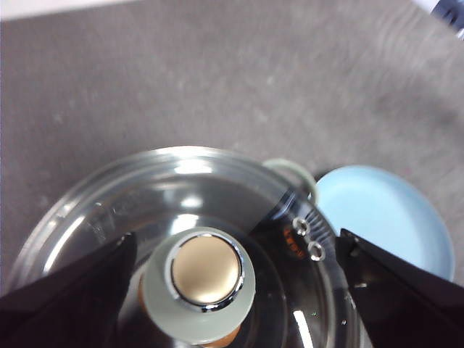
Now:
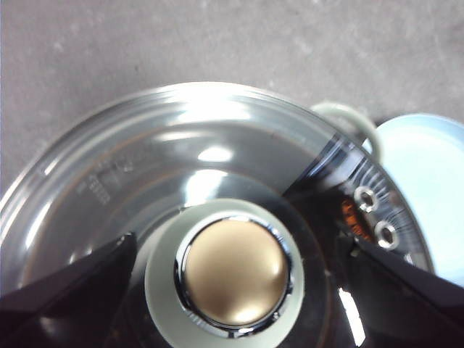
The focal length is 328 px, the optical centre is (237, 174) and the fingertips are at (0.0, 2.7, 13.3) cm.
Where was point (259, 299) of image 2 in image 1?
[221, 286]
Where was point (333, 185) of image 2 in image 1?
[281, 219]
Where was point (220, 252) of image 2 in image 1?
[195, 257]
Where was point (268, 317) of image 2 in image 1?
[226, 299]
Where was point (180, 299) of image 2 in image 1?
[170, 290]
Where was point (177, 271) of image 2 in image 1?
[167, 270]
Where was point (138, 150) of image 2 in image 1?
[131, 198]
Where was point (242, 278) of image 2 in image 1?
[210, 273]
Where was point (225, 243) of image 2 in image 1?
[198, 251]
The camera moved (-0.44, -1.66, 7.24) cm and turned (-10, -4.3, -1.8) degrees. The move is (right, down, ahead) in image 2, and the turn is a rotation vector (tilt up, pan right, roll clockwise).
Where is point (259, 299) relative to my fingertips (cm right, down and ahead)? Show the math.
Match in image 1: (221, 286)
Lens distortion: small
With the camera's turn undone = (221, 286) rotated by (10, 4.3, 1.8) degrees = (243, 225)
Parallax in y = 225 − 299 = -74 px
Pixels from centre = 225 − 174 = 51 px
Depth = (focal length × move down − pixels from centre × move ahead) / parallax = (328 × (-1.66) − 51 × 7.24) / (-74) = (-544.48 − 369.24) / (-74) = -913.72 / (-74) = 12.3 cm
Right of the camera = (x − centre x) × depth / focal length = (259 − 237) × 12.3 / 328 = 0.8 cm
Down from the camera = (y − centre y) × depth / focal length = (299 − 174) × 12.3 / 328 = 4.7 cm
Offset = (right, down, depth) − fingertips = (0.8, 4.7, 12.3) − (0.0, 2.7, 13.3) = (0.8, 2.0, -1.0) cm
Would the fingertips close on that exact spot? maybe
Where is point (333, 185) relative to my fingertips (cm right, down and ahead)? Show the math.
Match in image 1: (281, 219)
Lens distortion: small
With the camera's turn undone = (281, 219) rotated by (10, 4.3, 1.8) degrees = (305, 163)
Parallax in x = 305 − 333 = -28 px
Pixels from centre = 305 − 237 = 68 px
Depth = (focal length × move right − pixels from centre × move ahead) / parallax = (328 × (-0.44) − 68 × 7.24) / (-28) = (-144.32 − 492.32) / (-28) = -636.64 / (-28) = 22.7 cm
Right of the camera = (x − centre x) × depth / focal length = (333 − 237) × 22.7 / 328 = 6.6 cm
Down from the camera = (y − centre y) × depth / focal length = (185 − 174) × 22.7 / 328 = 0.8 cm
Offset = (right, down, depth) − fingertips = (6.6, 0.8, 22.7) − (0.0, 2.7, 13.3) = (6.6, -1.9, 9.4) cm
Would the fingertips close on that exact spot? no
